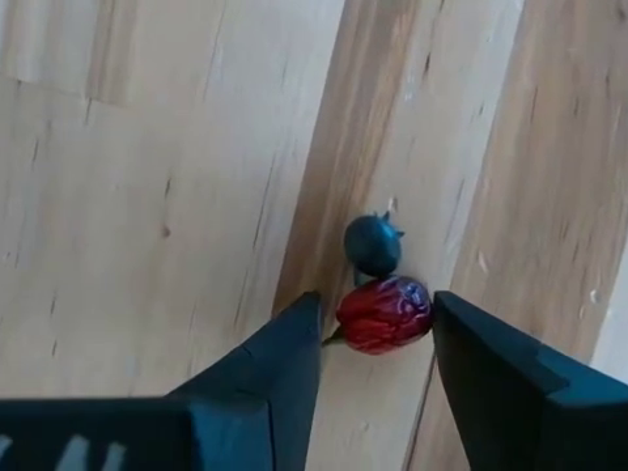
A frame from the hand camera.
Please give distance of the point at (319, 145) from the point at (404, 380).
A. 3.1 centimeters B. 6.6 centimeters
B
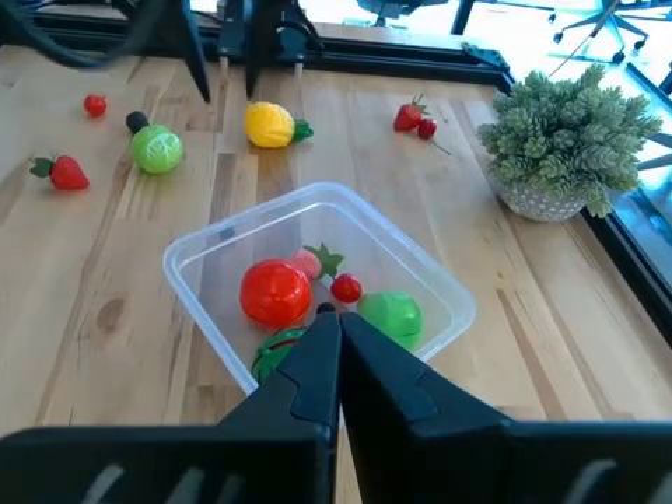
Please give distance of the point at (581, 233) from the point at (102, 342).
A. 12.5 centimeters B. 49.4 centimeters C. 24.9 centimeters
B
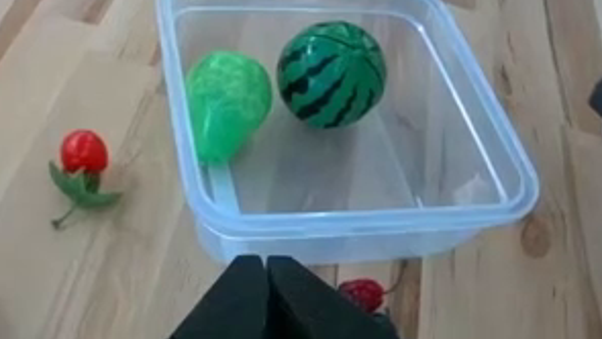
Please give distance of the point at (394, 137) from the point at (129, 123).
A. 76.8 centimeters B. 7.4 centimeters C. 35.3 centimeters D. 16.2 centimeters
D
